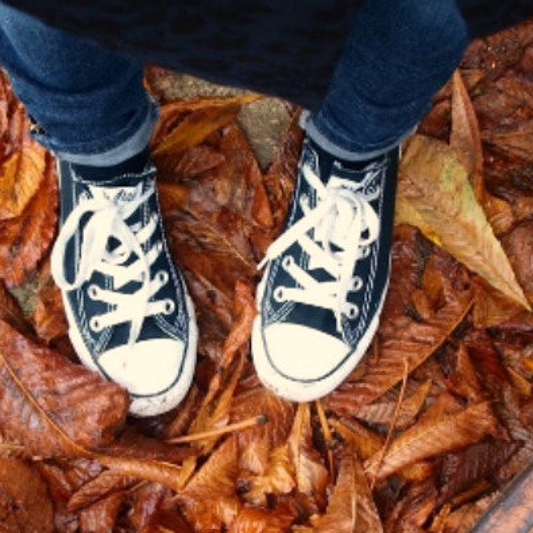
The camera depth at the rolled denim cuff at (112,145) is 1.1 m.
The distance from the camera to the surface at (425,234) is 1.3 m.
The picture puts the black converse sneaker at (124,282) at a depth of 1.3 m.
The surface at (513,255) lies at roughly 1.3 m from the camera.
